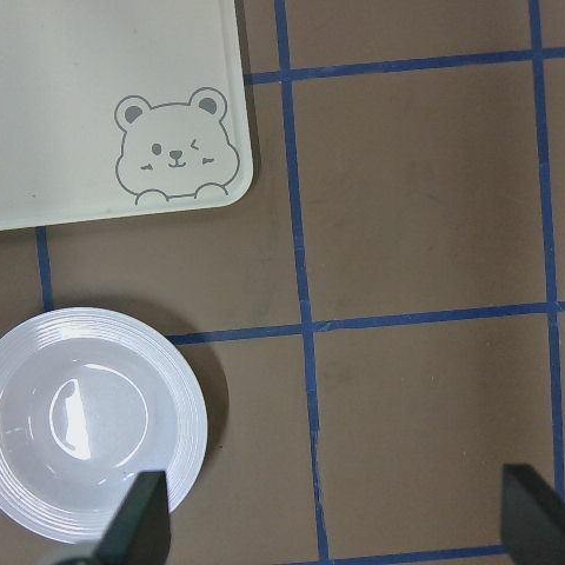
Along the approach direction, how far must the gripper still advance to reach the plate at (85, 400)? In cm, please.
35.8 centimeters.
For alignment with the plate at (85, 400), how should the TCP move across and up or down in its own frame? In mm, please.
211 millimeters to the left / 96 millimeters down.
